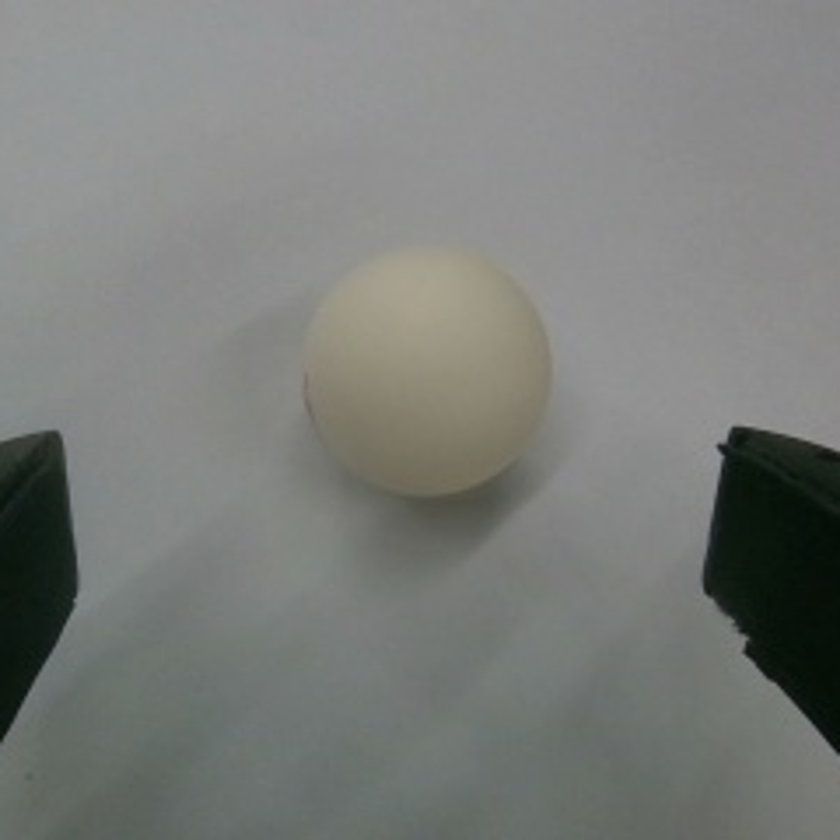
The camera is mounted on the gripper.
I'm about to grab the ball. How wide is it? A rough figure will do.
4 cm
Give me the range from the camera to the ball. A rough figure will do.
11 cm
